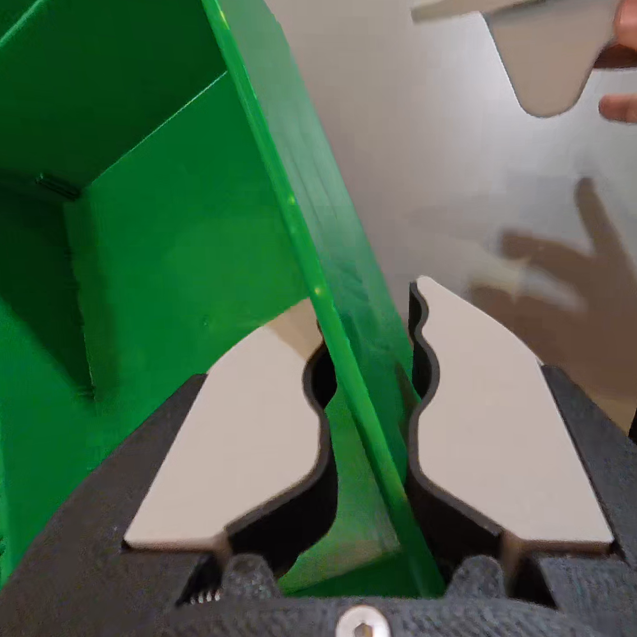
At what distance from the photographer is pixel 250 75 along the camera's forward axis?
12.0 centimetres

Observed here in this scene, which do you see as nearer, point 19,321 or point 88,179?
point 19,321

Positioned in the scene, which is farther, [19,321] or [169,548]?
[19,321]

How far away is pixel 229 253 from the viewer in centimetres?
24.5

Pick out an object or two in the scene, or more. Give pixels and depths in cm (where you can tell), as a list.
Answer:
- grey table [415,23]
- green plastic bin [66,82]: 25.6 cm

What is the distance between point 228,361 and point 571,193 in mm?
255

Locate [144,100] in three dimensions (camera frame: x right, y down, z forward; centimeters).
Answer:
(-9.6, -12.5, 27.4)

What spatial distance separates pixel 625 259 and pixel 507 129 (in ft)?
0.37

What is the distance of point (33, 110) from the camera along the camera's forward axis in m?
0.26

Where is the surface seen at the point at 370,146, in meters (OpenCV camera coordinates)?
(0.038, -0.117, 0.307)

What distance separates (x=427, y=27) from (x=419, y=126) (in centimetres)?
8.7

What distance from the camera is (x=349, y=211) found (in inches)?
7.11

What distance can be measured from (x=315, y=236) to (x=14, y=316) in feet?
0.73

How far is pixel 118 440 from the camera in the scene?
257 mm

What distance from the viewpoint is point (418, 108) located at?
12.13 inches

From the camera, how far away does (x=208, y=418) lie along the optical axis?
0.09 m

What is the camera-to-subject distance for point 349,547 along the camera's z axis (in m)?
0.18
